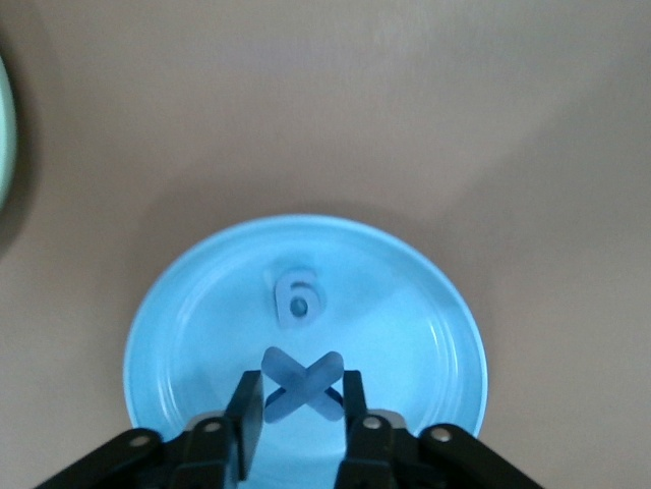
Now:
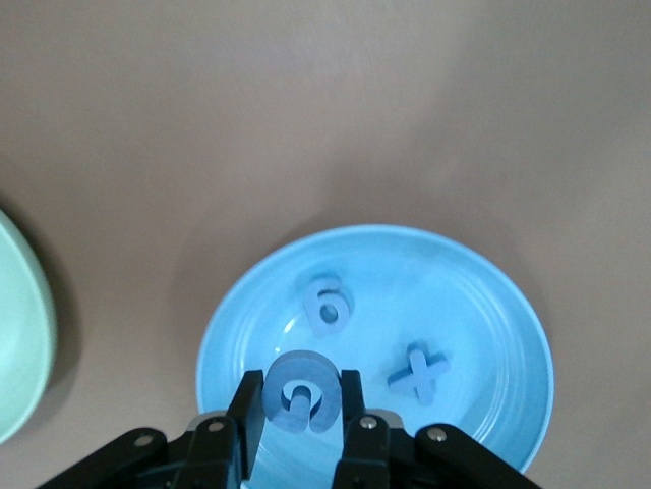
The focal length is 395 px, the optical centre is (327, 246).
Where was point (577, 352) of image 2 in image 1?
[501, 423]
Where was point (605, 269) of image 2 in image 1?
[556, 360]
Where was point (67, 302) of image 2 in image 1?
[32, 184]
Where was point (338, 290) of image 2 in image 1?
[312, 286]
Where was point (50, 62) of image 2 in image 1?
out of view
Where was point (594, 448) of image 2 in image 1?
out of view
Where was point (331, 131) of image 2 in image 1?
[375, 133]
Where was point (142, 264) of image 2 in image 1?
[132, 179]
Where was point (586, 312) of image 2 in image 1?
[524, 391]
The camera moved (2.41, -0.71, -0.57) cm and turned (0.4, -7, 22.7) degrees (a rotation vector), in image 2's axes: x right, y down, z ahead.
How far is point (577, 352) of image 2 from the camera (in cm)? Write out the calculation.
Same point in image 1: (501, 423)
Lens distortion: small
Without the rotation = (501, 423) rotated by (-0.4, 7, -22.7) degrees = (623, 343)
Disparity in x = 623 - 577 = 46 px
Pixels from centre = 623 - 327 = 296 px
Depth = (focal length * move right - pixels from centre * move ahead) / disparity = (395 * 2.41 - 296 * (-0.57)) / 46 = (951.95 - (-168.72)) / 46 = 1120.67 / 46 = 24.4 cm
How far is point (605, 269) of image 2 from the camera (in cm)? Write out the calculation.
Same point in image 1: (556, 360)
Lens distortion: small
Without the rotation = (556, 360) rotated by (-0.4, 7, -22.7) degrees = (656, 257)
Disparity in x = 656 - 605 = 51 px
Pixels from centre = 656 - 327 = 329 px
Depth = (focal length * move right - pixels from centre * move ahead) / disparity = (395 * 2.41 - 329 * (-0.57)) / 51 = (951.95 - (-187.53)) / 51 = 1139.48 / 51 = 22.3 cm
